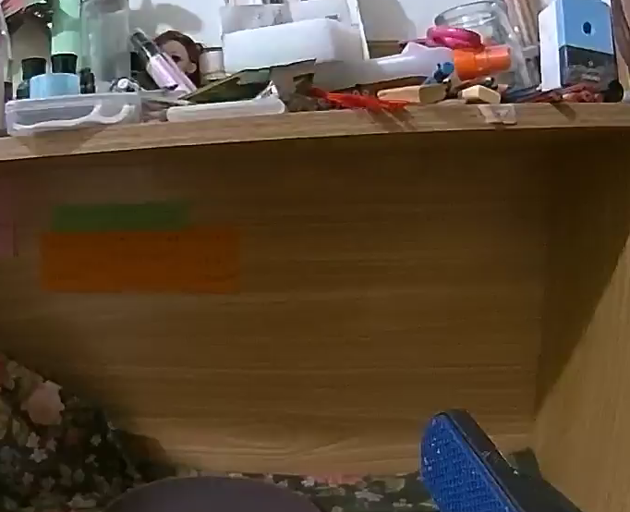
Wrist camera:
depth at the surface at x=15, y=421 - 45.7cm.
camera-to-surface at x=24, y=34 distance - 47.2cm.
depth reading for the surface at x=306, y=489 - 54.0cm.
which nearer the surface at x=308, y=490 or the surface at x=619, y=434 - The surface at x=619, y=434.
the surface at x=121, y=362 camera distance - 55.7cm.
